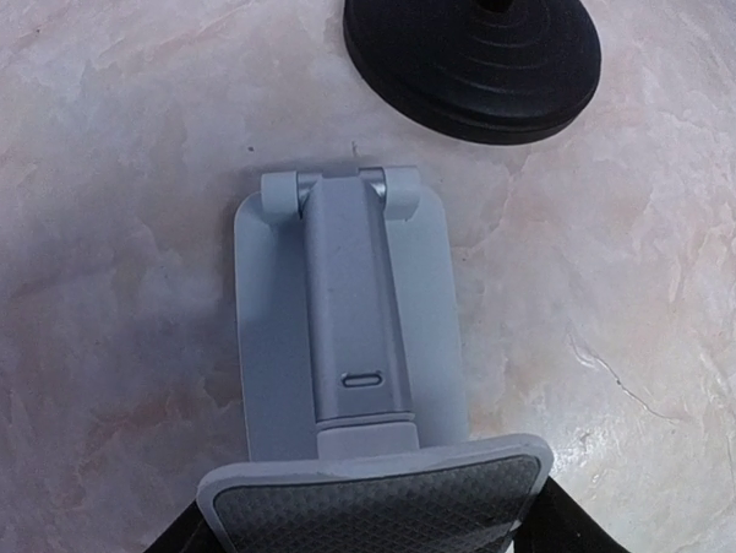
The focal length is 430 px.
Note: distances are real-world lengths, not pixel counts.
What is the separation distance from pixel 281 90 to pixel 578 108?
0.377ft

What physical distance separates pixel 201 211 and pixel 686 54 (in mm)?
260

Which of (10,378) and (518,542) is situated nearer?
(518,542)

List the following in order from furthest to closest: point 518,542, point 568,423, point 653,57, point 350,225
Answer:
1. point 653,57
2. point 568,423
3. point 350,225
4. point 518,542

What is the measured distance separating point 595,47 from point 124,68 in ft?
0.658

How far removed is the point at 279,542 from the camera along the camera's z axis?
0.073 metres

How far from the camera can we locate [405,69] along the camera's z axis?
13.9 cm

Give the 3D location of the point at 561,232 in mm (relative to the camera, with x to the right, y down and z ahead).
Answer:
(72, -17, 149)

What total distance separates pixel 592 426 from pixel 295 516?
0.118 meters

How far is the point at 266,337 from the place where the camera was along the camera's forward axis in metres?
0.130

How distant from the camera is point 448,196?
0.148 meters

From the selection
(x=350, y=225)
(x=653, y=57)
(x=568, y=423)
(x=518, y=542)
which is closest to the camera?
(x=518, y=542)

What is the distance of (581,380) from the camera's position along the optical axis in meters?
0.141

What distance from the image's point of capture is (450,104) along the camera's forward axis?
140 millimetres

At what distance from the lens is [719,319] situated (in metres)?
0.149

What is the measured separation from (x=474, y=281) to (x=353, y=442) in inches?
2.98

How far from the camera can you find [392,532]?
74 mm

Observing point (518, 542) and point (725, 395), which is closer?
point (518, 542)

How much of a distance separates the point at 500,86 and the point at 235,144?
0.317 ft

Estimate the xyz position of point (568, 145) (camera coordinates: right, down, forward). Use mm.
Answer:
(81, -53, 156)

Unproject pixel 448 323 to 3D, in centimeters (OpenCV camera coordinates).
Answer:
(2.6, 1.5, 13.5)

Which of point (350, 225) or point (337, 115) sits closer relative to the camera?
point (350, 225)

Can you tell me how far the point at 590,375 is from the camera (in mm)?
141
